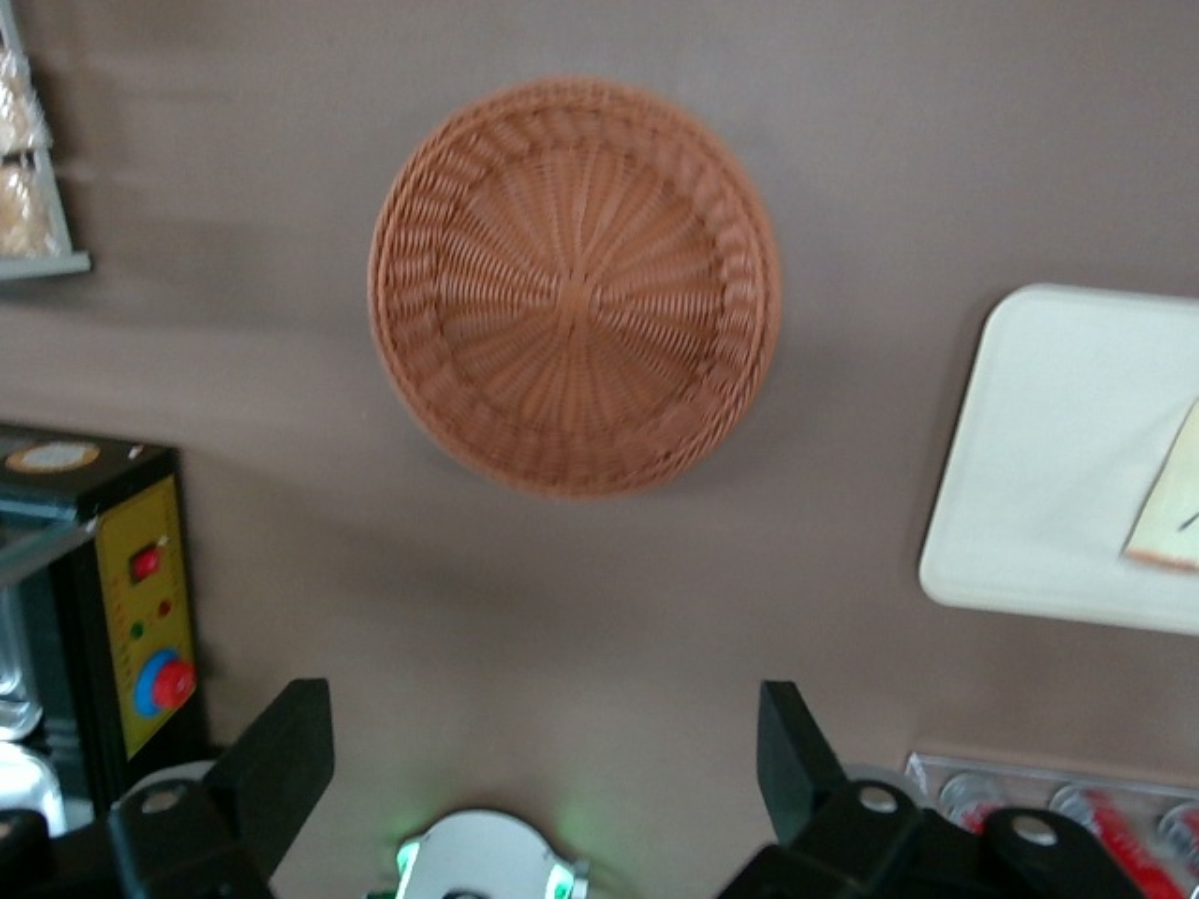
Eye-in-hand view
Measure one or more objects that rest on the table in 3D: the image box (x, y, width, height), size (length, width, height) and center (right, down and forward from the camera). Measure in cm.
- round wicker basket: [369, 79, 410, 419]; [28.4, 28.0, 5.3]; [-1.6, -11.0, 54.1] cm

